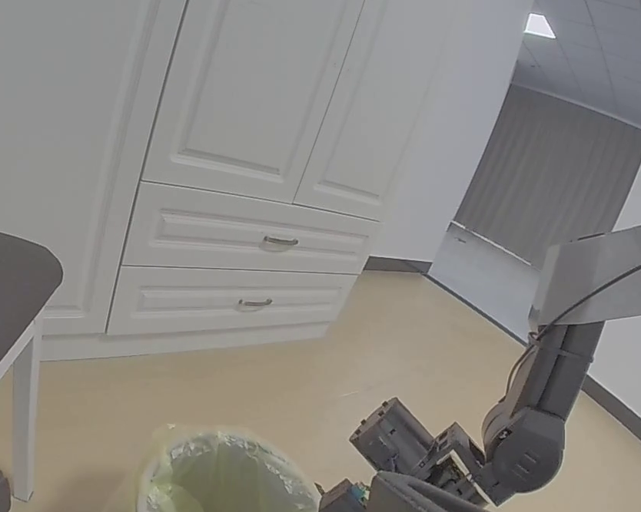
Q1. If you stretched a string from point 79,403 straight to point 447,39, how long would it be? Write numbers in words.
A1. one hundred thirty-three centimetres

Q2. By what amount is point 516,19 deeper than point 88,276? Write numbers in words.
A2. one hundred seventy-one centimetres

Q3. Point 399,312 or point 79,403: which one is nearer the camera?
A3. point 79,403

Q4. quick check: point 447,39 or point 95,321 closer to cam?
A4. point 95,321

Q5. What distance separates point 366,379 from the camera? Write numbers in words.
A5. one hundred twenty-eight centimetres

